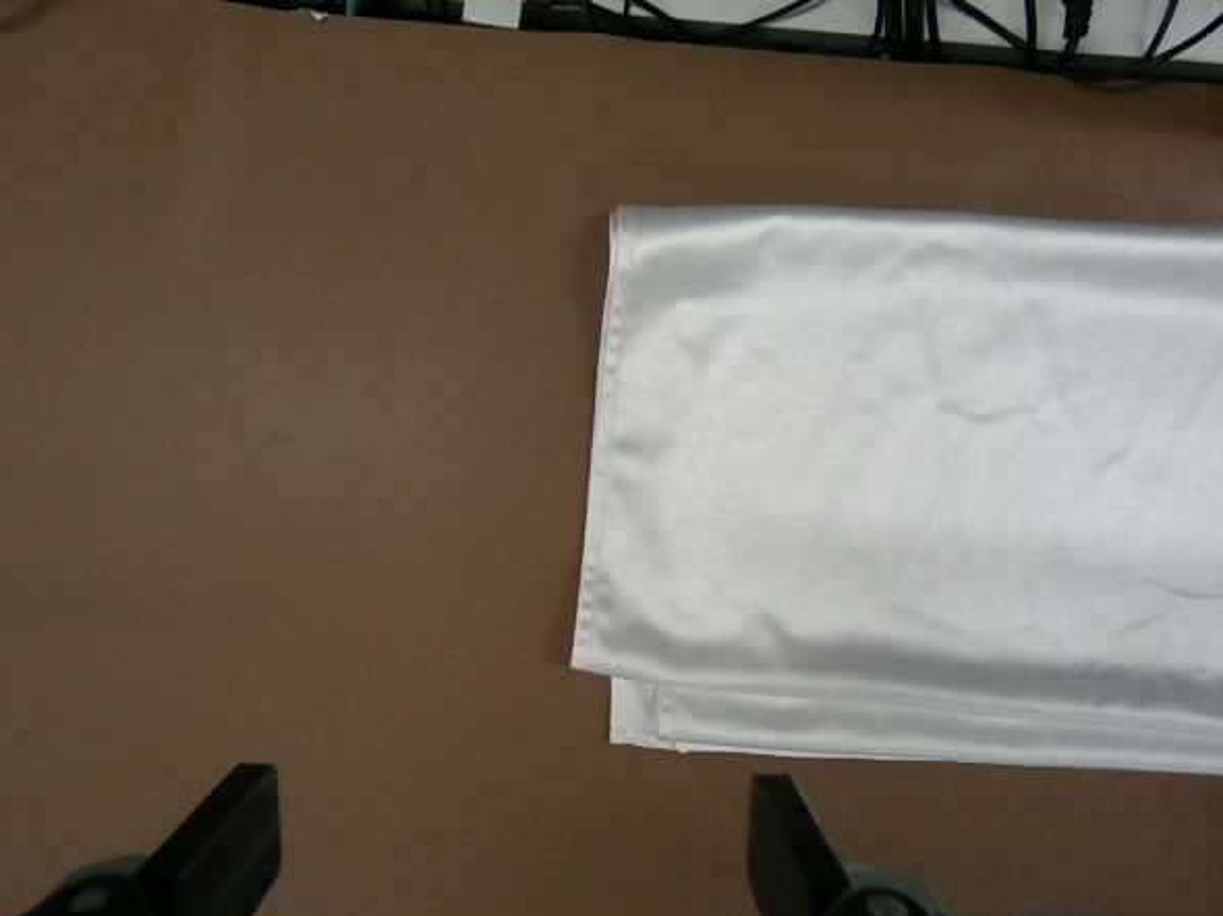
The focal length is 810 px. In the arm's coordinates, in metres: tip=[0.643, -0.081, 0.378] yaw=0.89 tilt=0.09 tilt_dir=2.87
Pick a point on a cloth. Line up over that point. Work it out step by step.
Cloth: pixel (906, 450)
Where the gripper would land: (572, 594)
Error right in the picture ≈ 0.222 m
Error up in the picture ≈ 0.093 m
Picture right, in the arm's axes = (cos(yaw), sin(yaw)) = (cos(0.89), sin(0.89)) = (0.629, 0.777)
Picture up, in the arm's axes = (-sin(yaw), cos(yaw)) = (-0.777, 0.629)
Move = error right × picture right + error up × picture up = 0.222 × (0.629, 0.777) + 0.093 × (-0.777, 0.629) = (0.067, 0.231) m
Goal = tip + move = (0.643, -0.081) + (0.067, 0.231) = (0.710, 0.150) m
Distance to move = √(0.067² + 0.231²) = 0.241 m
Lined up before the move (within 0.02 m)? 0.241 ≥ 0.02, so no
